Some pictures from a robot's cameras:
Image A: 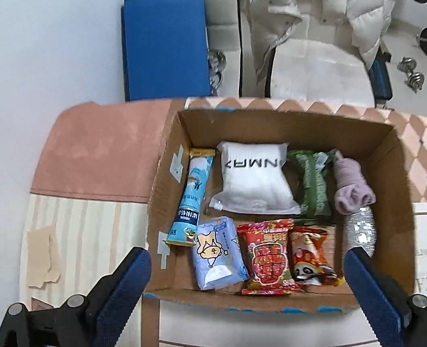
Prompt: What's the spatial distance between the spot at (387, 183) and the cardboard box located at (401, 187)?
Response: 4.1 centimeters or so.

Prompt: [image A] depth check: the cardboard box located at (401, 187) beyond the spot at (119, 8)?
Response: No

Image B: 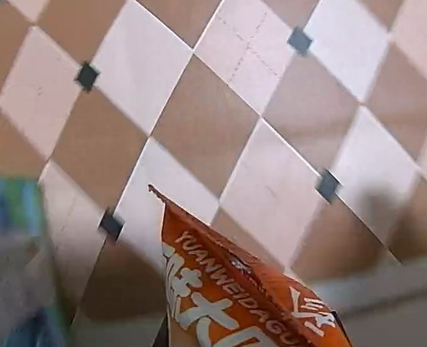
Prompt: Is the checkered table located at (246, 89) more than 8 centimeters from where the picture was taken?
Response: Yes

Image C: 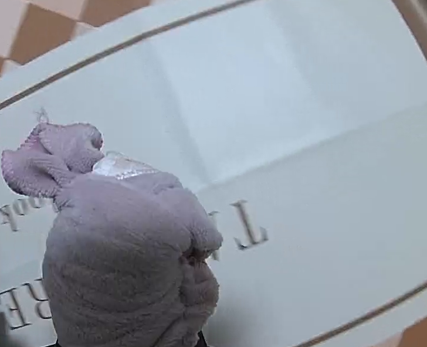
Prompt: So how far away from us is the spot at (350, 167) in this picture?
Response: About 22.2 centimeters from the camera.

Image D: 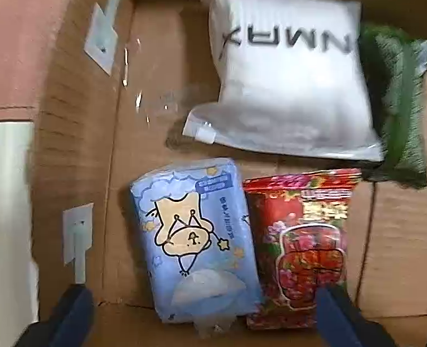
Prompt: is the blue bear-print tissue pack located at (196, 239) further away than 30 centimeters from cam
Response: No

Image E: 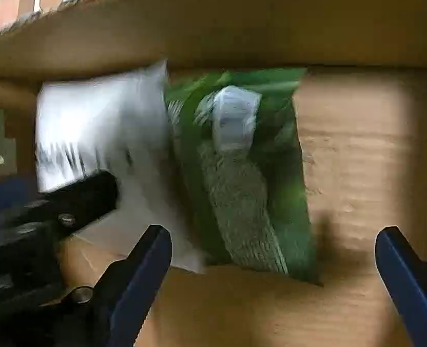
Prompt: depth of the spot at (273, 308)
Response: It's about 19.5 centimeters away.

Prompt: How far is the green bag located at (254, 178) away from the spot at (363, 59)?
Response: They're about 7.8 centimeters apart.

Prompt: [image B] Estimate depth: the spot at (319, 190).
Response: Roughly 19.7 centimeters.

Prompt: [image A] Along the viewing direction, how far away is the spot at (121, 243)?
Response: About 39.5 centimeters from the camera.

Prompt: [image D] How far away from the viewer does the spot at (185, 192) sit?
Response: About 20.9 centimeters.

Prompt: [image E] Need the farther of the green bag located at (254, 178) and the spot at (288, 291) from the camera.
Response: The spot at (288, 291) is deeper.

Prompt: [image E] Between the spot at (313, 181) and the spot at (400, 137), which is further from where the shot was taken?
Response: The more distant is the spot at (313, 181).

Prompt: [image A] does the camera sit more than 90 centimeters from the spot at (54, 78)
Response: No

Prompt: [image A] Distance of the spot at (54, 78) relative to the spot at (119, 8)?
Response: roughly 39.6 centimeters

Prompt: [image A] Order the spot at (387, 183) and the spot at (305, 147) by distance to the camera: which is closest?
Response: The closer one is the spot at (387, 183).

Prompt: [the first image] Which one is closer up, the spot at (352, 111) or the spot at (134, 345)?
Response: Going with the spot at (134, 345).

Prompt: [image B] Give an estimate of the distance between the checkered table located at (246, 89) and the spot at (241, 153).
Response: ~3.4 centimeters

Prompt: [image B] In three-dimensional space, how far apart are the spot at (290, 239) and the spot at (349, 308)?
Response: Around 5.3 centimeters.

